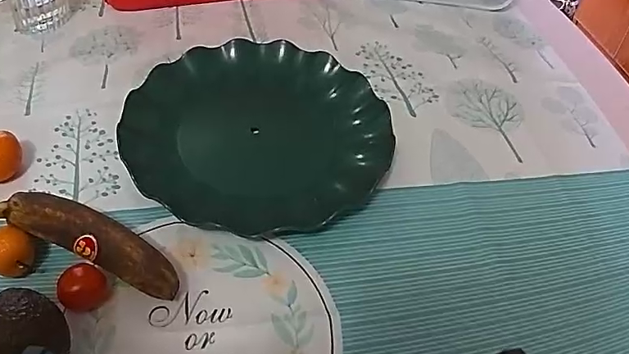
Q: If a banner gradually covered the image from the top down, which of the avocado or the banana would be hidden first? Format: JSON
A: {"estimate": "the banana"}
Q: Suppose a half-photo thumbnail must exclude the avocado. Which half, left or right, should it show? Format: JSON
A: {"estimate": "right"}
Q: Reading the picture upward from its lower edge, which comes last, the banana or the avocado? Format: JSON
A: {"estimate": "the banana"}
